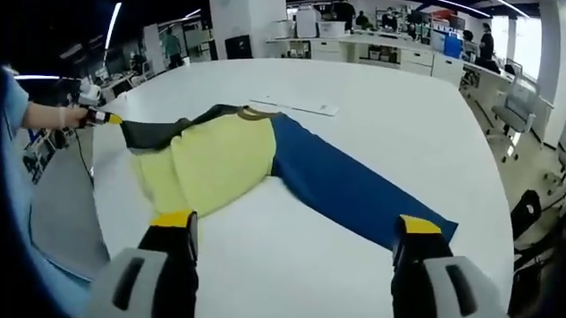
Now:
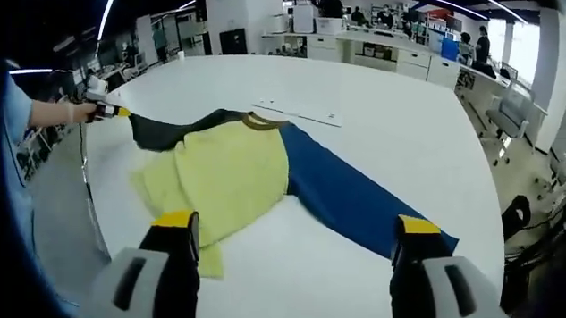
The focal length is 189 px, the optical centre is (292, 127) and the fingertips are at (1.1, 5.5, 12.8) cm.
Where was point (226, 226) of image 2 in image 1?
[211, 205]
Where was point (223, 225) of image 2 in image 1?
[209, 205]
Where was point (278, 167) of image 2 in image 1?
[266, 152]
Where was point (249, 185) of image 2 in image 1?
[238, 168]
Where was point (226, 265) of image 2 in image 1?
[207, 241]
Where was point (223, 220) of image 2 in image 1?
[209, 199]
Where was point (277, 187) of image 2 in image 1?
[264, 169]
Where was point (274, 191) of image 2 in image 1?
[260, 173]
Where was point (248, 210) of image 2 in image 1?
[233, 190]
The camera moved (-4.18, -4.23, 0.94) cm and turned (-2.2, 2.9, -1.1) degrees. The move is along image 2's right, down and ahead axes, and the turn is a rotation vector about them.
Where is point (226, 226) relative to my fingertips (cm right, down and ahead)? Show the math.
In image 1: (211, 205)
Lens distortion: too large to triangulate
Depth by eye ≈ 24.4 cm
Right of the camera ≈ -10.0 cm
Down from the camera ≈ 14.9 cm
Offset = (right, down, depth) - fingertips = (-10.0, 14.9, 24.4) - (1.1, 5.5, 12.8) = (-11.1, 9.4, 11.6) cm
If I closed now, would that point be between the fingertips? no
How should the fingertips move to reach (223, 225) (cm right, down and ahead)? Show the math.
In image 1: (209, 205)
Lens distortion: too large to triangulate
Depth by eye ≈ 24.5 cm
Right of the camera ≈ -10.5 cm
Down from the camera ≈ 14.9 cm
Offset = (right, down, depth) - fingertips = (-10.5, 14.9, 24.5) - (1.1, 5.5, 12.8) = (-11.6, 9.4, 11.7) cm
If I closed now, would that point be between the fingertips? no
